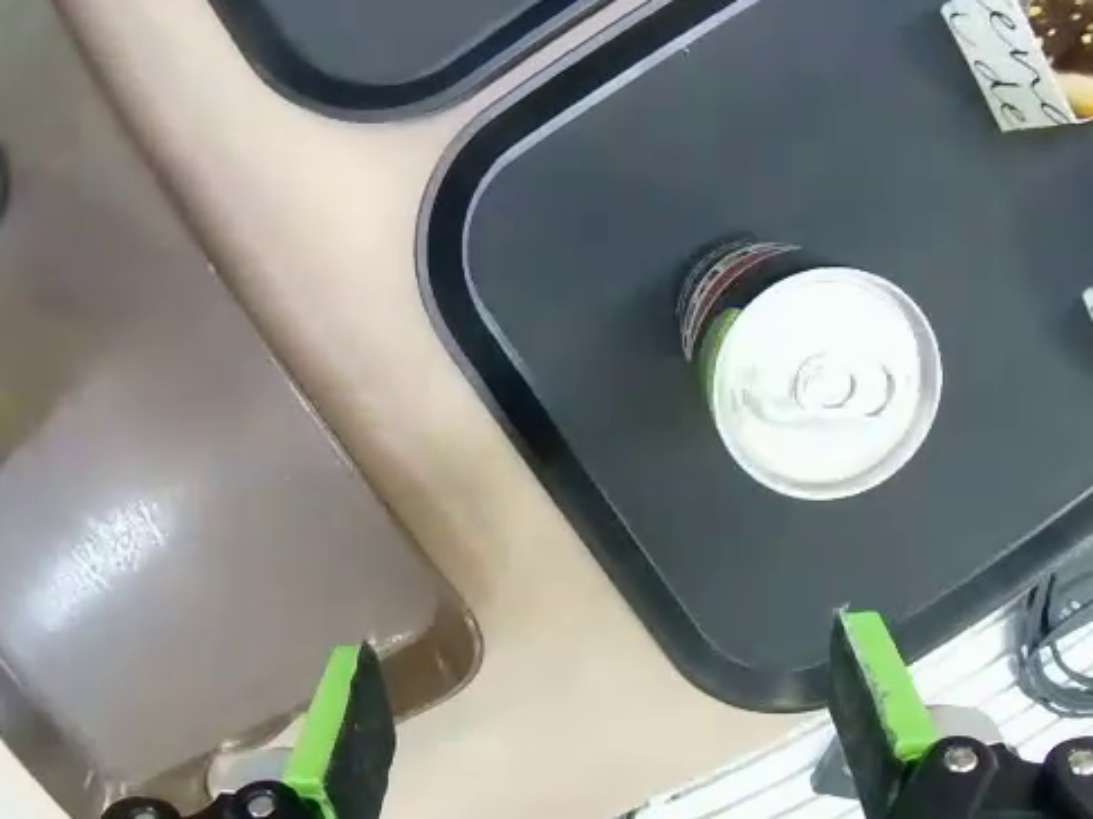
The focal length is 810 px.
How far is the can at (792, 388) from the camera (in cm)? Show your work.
Actual size ≈ 5.0 cm
Edge pixels: (759, 480), (838, 268)
Size in pixels = √((838 − 759)² + (480 − 268)²) = 226 px
Depth = focal length × actual size / size in pixels = 810 × 5.0 / 226 = 17.9 cm
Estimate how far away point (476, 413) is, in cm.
29.9
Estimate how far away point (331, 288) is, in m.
0.285
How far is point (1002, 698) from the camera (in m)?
0.506
